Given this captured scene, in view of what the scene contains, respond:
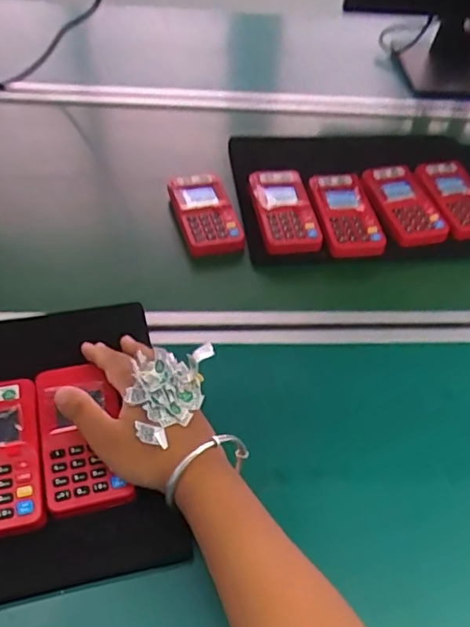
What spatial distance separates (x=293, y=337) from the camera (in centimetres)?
54.6

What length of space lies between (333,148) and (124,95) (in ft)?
0.978

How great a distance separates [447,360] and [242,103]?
0.495m

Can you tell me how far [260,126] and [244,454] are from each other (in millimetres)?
562

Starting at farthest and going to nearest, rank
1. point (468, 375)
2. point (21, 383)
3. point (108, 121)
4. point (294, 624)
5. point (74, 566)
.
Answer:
point (108, 121), point (468, 375), point (21, 383), point (74, 566), point (294, 624)

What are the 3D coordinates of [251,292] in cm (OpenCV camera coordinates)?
(1.9, -2.3, 64.2)

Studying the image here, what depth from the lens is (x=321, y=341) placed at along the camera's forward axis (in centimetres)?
54.4

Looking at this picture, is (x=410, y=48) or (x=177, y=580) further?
(x=410, y=48)

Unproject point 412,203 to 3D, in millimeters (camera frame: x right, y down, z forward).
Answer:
(204, -125, 647)

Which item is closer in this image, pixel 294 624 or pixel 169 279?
pixel 294 624

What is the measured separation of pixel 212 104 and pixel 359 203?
1.010ft

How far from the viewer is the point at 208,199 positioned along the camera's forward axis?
0.638 metres

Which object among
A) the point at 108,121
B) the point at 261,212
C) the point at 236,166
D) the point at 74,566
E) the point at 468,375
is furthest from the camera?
the point at 108,121

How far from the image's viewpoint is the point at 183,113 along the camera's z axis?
0.839m

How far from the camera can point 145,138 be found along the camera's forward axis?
825 mm

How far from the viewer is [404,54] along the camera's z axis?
36.62 inches

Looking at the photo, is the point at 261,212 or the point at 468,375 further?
the point at 261,212

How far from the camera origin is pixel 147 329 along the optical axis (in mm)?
539

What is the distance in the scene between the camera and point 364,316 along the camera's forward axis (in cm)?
54.7

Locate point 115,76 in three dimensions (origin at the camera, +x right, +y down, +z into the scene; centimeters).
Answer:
(-19.1, -37.9, 95.9)

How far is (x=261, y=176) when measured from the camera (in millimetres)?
648

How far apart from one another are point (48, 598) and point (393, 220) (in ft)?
1.600

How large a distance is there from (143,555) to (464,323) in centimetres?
37.8
